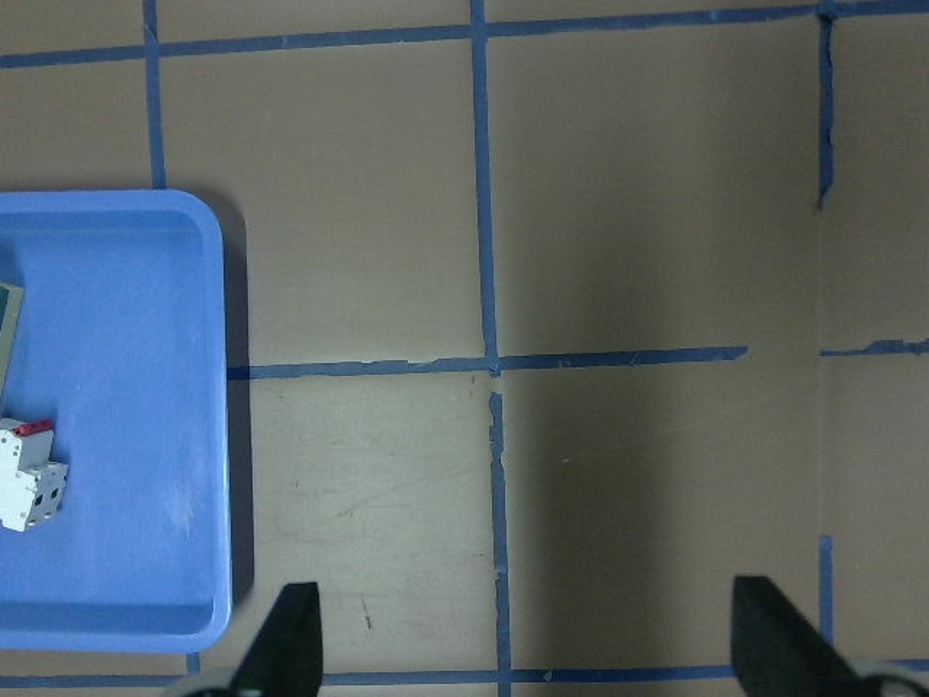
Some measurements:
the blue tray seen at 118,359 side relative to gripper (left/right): left
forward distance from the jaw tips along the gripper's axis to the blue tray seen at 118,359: 35 centimeters
